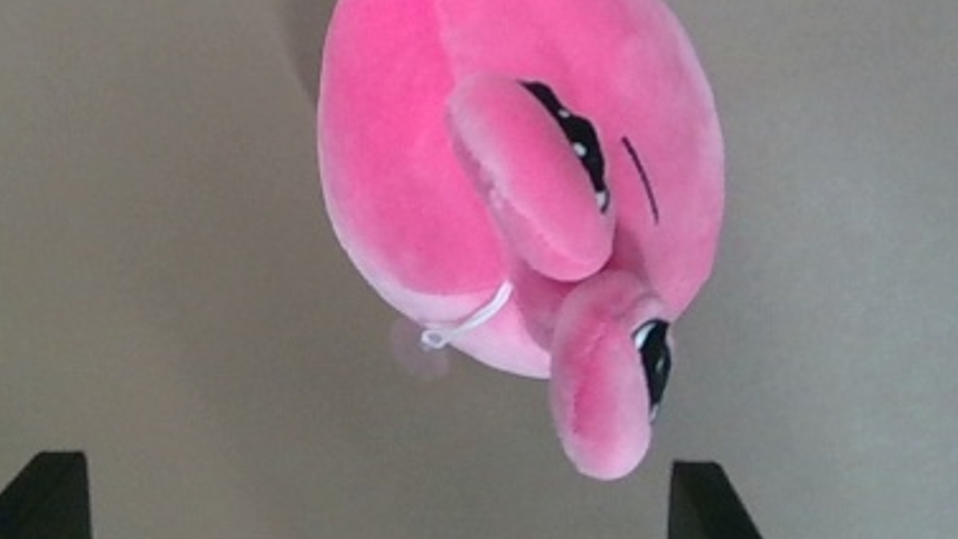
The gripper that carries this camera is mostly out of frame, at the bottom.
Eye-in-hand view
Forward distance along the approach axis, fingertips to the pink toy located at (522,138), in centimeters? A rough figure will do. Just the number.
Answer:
10
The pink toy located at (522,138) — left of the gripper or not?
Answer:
No
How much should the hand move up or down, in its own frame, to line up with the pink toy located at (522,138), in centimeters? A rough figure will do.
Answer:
6 up
